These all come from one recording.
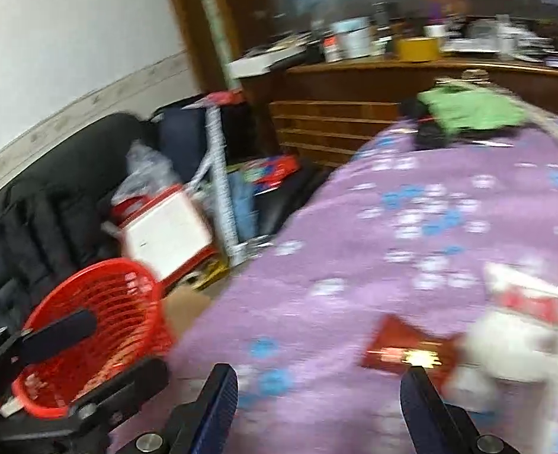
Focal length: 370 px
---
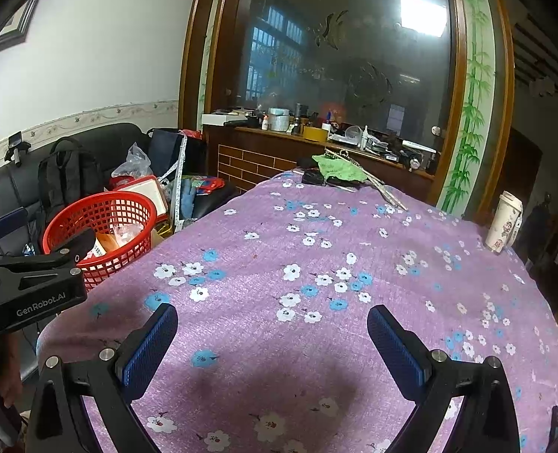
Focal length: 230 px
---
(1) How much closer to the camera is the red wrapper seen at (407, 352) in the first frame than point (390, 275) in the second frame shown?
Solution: 101 mm
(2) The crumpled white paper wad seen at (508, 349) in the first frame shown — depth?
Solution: 158 mm
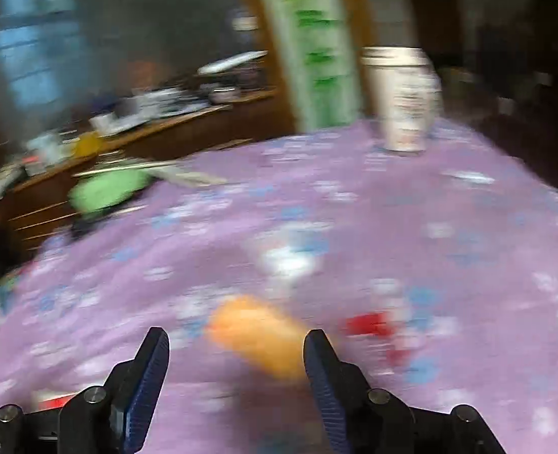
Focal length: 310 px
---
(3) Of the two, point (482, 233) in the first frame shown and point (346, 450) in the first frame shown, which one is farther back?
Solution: point (482, 233) in the first frame shown
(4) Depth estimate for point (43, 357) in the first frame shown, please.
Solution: 173 mm
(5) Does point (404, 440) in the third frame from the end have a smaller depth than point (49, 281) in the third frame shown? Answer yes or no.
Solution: yes
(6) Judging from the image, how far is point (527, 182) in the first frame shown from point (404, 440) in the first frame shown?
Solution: 350 mm
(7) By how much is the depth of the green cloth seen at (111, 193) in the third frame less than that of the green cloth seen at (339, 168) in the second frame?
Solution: 119 mm
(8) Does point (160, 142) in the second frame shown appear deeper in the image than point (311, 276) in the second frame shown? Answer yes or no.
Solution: yes
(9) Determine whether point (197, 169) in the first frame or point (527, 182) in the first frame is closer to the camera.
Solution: point (527, 182) in the first frame
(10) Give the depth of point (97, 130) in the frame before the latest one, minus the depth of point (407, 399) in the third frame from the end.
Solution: 769 mm
